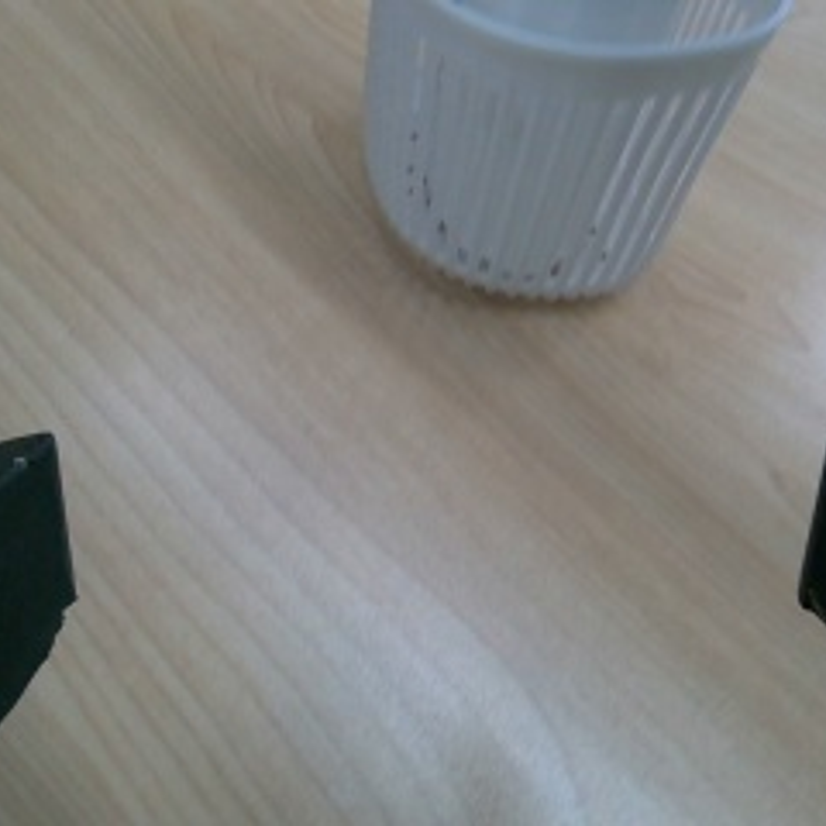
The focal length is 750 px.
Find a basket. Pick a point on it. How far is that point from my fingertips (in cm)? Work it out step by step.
Where the fingertips would meet: at (426, 456), depth ~ 11.2 cm
Basket: at (562, 156), depth ~ 18.6 cm
Ahead = object depth - fingertip depth = 18.6 - 11.2 = 7.4 cm
Right of the fingertips ~ 4.0 cm
Down from the fingertips ~ -7.0 cm
Straight-line distance = sqrt(ahead**2 + right**2 + down**2) = sqrt(7.4**2 + 4.0**2 + (-7.0)**2) = 10.9 cm
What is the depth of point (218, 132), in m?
0.28
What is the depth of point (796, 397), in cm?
22.7
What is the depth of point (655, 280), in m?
0.25
